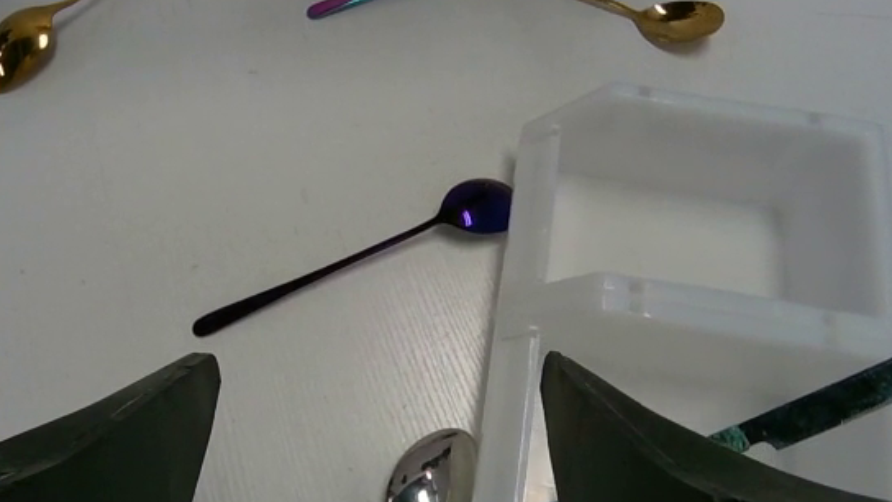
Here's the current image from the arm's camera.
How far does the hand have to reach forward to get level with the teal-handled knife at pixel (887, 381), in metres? I'd say 0.067 metres.
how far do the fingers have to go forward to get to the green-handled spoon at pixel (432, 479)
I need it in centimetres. 5.6 centimetres from the fingertips.
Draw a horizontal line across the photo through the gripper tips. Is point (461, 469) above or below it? In the photo, point (461, 469) is below the gripper tips.
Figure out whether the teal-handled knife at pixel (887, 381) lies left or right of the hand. I'd say right.
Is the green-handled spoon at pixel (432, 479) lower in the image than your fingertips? Yes.
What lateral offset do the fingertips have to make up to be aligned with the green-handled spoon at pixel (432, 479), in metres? Something like 0.020 metres right.
